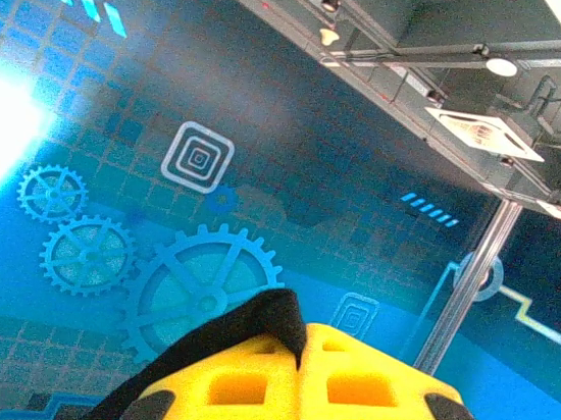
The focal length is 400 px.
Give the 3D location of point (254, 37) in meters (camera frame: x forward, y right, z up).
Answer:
(0.564, -0.037, 0.248)

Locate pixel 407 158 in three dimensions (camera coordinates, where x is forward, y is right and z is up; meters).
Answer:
(0.762, 0.247, 0.100)

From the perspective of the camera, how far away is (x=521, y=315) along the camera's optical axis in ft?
2.749

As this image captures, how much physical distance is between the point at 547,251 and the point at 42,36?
3.196 feet

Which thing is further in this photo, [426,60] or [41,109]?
[426,60]

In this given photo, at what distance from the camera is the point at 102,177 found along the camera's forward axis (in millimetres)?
543

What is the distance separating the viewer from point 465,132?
365.9cm

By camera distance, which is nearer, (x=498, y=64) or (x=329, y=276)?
(x=329, y=276)

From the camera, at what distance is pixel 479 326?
2.967ft

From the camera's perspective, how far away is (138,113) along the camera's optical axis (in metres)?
0.536

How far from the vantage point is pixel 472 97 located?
11.237 ft

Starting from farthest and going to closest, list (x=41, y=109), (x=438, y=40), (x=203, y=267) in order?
1. (x=438, y=40)
2. (x=203, y=267)
3. (x=41, y=109)

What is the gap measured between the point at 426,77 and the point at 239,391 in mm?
4502

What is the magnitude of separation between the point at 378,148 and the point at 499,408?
609 mm

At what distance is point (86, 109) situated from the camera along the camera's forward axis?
0.508 metres

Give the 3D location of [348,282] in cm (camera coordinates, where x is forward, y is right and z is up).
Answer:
(80.6, 13.8, -14.8)

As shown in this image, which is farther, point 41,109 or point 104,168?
point 104,168

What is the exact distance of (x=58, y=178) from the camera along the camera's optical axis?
1.705 feet

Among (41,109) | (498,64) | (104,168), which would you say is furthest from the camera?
(498,64)

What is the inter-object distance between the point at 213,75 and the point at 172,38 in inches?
2.82

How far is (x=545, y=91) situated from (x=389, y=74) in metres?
1.754

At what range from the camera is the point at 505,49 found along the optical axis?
2.895 meters

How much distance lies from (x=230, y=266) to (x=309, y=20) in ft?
11.216
